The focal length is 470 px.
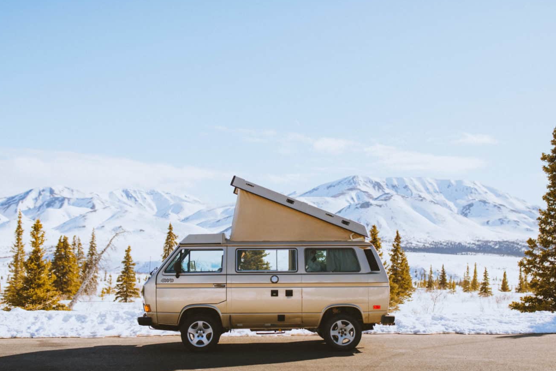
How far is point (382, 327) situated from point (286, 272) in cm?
487

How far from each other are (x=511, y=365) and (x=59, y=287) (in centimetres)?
4597

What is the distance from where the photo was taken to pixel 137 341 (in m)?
11.7

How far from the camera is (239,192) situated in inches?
428

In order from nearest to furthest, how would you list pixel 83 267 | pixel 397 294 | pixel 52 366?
pixel 52 366 → pixel 397 294 → pixel 83 267

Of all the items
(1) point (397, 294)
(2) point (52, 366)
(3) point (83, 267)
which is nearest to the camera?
(2) point (52, 366)

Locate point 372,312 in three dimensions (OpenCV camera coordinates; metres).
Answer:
(2.05, 2.78, 10.27)

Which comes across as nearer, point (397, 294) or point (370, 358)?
point (370, 358)

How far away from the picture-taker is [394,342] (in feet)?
38.2

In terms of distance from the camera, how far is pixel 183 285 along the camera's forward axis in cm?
1013

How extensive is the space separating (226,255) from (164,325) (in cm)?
202

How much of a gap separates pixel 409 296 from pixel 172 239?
1008 inches

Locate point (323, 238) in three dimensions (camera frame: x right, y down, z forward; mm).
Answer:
(1018, 1195, 10606)

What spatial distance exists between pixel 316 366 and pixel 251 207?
3.62 meters

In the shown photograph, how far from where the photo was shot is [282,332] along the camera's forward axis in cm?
1046

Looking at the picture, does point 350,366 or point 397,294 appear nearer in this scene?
point 350,366

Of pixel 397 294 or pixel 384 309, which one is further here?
pixel 397 294

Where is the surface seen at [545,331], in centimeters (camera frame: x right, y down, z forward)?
(746, 409, 1315)

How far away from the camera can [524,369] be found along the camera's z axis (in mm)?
8917

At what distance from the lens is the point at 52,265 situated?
46252 millimetres

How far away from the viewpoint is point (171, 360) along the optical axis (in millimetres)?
9575

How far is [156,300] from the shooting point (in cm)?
1010

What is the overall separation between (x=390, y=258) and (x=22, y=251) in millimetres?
45181
